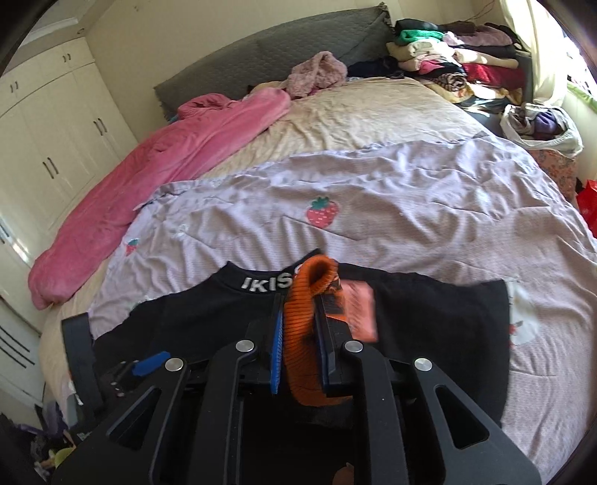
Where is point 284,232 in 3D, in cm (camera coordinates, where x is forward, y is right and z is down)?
(36.4, -2.0, -2.0)

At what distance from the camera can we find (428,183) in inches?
12.96

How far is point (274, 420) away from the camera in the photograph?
6.98 inches

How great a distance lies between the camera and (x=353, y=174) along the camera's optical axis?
1.351 ft

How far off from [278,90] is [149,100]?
6.012ft

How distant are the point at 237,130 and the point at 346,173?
0.59 m

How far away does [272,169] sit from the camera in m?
0.51

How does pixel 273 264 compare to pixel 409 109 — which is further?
pixel 409 109

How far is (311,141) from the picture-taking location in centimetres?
62.7

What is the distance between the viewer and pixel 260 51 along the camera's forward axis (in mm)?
1319

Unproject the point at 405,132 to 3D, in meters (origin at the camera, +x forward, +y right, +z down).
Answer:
(0.527, 0.300, -0.311)

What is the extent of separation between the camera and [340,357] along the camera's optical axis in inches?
2.83

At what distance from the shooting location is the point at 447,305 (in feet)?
0.66

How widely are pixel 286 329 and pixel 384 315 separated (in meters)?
0.16

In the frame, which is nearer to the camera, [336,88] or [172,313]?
[172,313]

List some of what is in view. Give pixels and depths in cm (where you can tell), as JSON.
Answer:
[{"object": "red bag", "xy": [590, 205]}, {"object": "pink blanket", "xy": [168, 160], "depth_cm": 71.7}]

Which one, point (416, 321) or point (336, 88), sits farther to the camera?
point (336, 88)

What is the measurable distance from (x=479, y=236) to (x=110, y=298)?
73.9cm
